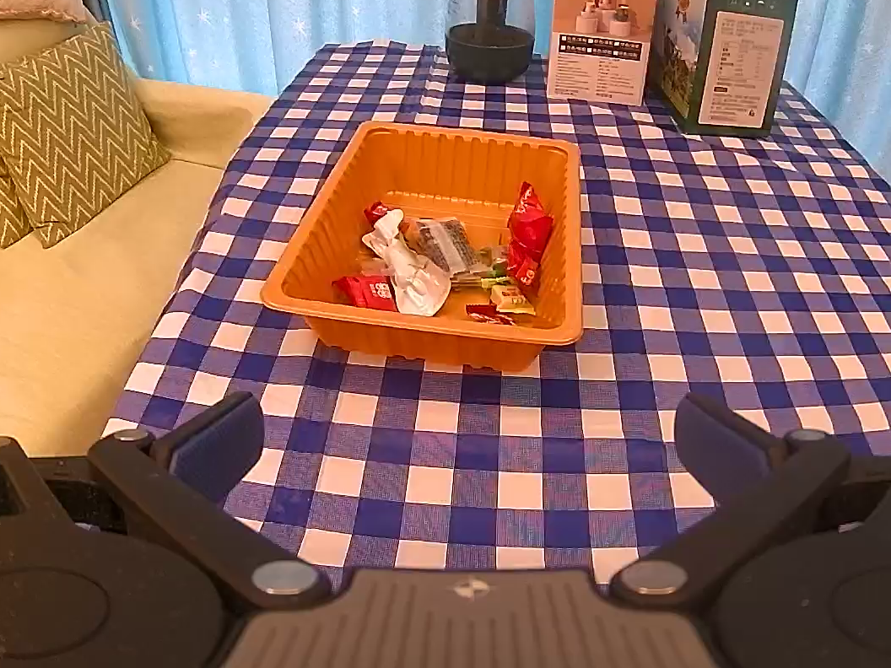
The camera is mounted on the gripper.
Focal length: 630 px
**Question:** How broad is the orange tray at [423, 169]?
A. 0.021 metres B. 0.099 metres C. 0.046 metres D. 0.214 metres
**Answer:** D

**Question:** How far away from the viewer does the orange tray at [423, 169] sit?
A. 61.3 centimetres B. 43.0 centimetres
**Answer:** A

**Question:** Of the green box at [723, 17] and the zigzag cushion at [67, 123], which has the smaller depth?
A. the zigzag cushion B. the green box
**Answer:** B

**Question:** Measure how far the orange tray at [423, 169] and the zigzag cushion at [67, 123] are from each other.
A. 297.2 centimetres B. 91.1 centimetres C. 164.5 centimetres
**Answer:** B

